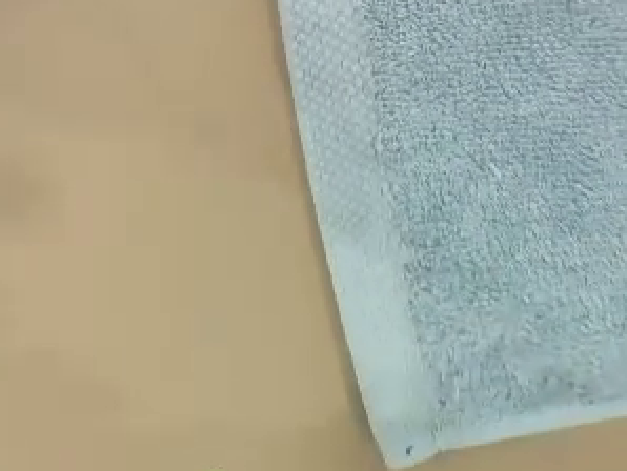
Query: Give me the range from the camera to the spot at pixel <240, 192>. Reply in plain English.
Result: Along the camera's viewing axis, the spot at pixel <240, 192> is 194 mm out.
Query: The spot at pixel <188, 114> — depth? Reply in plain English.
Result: The distance from the camera to the spot at pixel <188, 114> is 190 mm.
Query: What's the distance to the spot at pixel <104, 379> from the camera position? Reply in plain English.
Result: Along the camera's viewing axis, the spot at pixel <104, 379> is 218 mm out.
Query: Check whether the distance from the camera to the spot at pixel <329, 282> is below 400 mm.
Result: Yes
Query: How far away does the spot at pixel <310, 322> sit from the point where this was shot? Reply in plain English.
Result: From the viewpoint of this photo, the spot at pixel <310, 322> is 202 mm away.
